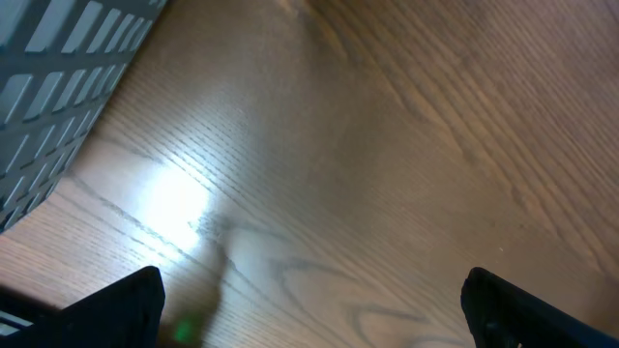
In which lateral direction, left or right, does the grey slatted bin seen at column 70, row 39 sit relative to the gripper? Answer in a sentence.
To bring the tool in line with the grey slatted bin, nudge it left.
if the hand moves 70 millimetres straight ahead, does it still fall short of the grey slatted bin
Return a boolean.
true
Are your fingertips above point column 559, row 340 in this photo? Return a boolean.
True.
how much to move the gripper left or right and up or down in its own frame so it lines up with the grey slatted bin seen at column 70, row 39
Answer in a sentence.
To center the grey slatted bin seen at column 70, row 39 on the tool axis, the gripper moves 115 millimetres to the left and 65 millimetres up.
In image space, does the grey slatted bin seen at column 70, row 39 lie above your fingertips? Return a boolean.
True.
